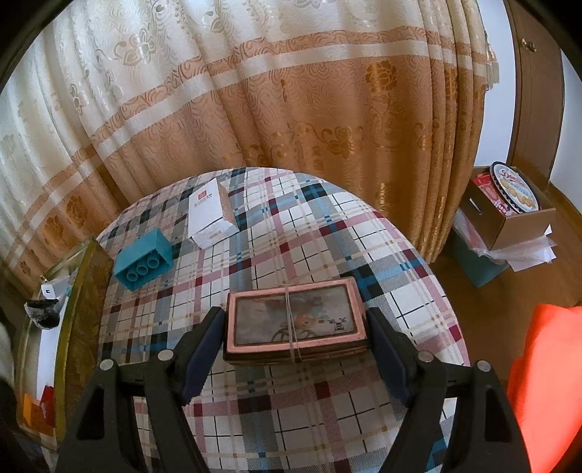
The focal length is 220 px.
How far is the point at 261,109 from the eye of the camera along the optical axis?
32.4 cm

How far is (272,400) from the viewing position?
10.5 cm

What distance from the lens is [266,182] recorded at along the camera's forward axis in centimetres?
24.5

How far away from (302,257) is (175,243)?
0.155m

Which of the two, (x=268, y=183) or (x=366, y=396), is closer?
(x=366, y=396)

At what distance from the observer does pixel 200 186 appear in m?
0.291

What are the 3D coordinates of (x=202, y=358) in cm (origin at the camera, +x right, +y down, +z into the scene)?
(-3.8, 4.5, 7.9)

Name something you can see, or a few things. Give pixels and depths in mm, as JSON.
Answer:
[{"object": "teal block", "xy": [144, 264], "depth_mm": 190}, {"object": "white carton", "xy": [211, 215], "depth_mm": 199}, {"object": "pink-rimmed tin", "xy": [295, 322], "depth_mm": 106}]

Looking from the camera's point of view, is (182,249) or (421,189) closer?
(182,249)

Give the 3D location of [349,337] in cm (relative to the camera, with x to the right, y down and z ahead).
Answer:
(2.6, 4.1, 9.8)

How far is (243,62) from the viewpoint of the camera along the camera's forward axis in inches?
10.14

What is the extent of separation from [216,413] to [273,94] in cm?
41.4

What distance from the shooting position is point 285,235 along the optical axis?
0.186m

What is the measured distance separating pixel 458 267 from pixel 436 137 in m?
0.599

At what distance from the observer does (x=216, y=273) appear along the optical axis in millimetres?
184

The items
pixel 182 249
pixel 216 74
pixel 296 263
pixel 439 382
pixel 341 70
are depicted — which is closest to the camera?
pixel 439 382

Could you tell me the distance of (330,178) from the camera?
520 mm

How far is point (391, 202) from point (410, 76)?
1.233 feet
